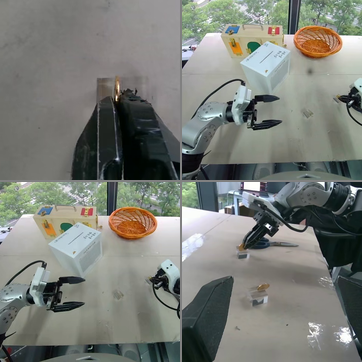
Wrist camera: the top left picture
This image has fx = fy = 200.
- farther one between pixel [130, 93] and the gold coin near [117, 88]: The gold coin near [117, 88]
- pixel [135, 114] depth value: 0.072 m
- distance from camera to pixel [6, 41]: 0.128 m
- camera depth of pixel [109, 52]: 0.127 m
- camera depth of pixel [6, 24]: 0.131 m
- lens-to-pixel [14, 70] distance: 0.122 m
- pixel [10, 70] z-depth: 0.122 m
